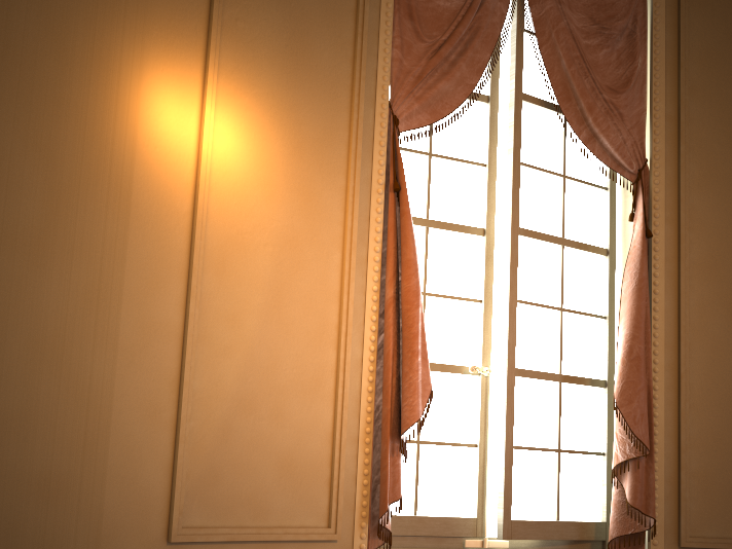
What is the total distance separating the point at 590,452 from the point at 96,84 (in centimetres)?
260

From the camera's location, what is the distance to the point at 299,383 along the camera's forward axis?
10.7ft

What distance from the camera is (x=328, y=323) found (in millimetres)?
3365

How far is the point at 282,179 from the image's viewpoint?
3323mm

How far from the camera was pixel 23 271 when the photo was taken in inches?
98.7

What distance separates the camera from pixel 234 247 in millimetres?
3139

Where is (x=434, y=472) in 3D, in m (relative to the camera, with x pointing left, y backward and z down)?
(-0.29, -3.76, 0.83)

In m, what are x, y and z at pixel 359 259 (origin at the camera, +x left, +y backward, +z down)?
(0.03, -3.50, -0.06)

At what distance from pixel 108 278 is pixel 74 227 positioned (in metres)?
0.18

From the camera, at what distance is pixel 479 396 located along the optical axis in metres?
3.90

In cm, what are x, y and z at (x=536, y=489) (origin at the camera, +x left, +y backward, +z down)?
(-73, -384, 92)

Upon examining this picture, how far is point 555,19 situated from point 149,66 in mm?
2002

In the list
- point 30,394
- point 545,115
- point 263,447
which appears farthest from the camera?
point 545,115

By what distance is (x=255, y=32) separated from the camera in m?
3.33

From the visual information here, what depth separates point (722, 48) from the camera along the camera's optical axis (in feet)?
14.2

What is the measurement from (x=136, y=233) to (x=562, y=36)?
7.39 feet

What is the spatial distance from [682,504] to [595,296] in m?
1.00

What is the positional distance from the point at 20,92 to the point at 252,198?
0.90 m

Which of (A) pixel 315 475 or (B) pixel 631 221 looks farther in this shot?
(B) pixel 631 221

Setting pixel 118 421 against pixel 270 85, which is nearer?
pixel 118 421

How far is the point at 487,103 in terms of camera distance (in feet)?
13.8

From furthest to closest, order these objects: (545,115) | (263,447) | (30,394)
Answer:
1. (545,115)
2. (263,447)
3. (30,394)

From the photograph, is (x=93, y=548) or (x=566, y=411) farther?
(x=566, y=411)
